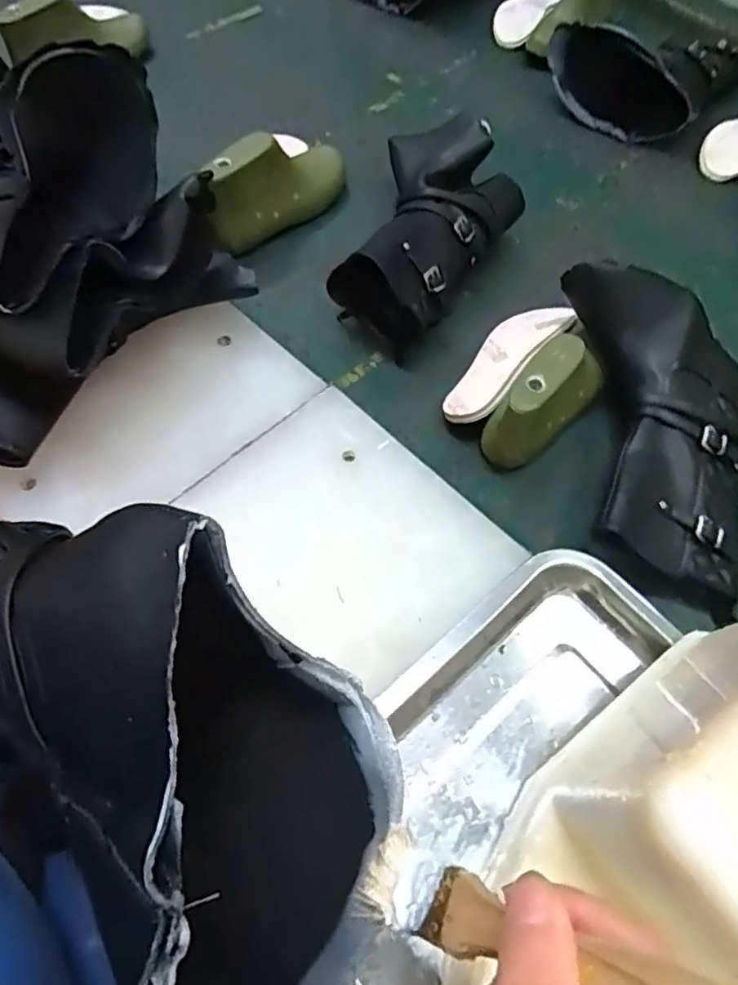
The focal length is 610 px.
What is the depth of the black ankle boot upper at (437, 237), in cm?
59.1
